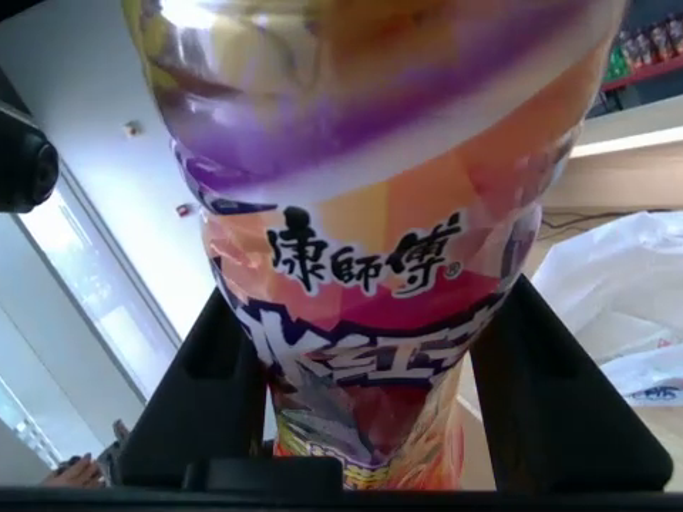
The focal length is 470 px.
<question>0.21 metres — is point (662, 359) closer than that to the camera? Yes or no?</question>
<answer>No</answer>
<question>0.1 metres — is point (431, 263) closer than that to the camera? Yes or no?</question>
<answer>Yes</answer>
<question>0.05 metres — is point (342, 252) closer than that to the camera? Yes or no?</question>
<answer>No</answer>
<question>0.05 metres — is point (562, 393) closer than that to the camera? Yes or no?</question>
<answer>No</answer>
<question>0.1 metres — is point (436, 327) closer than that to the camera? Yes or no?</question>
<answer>Yes</answer>
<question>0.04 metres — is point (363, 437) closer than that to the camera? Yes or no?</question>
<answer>No</answer>
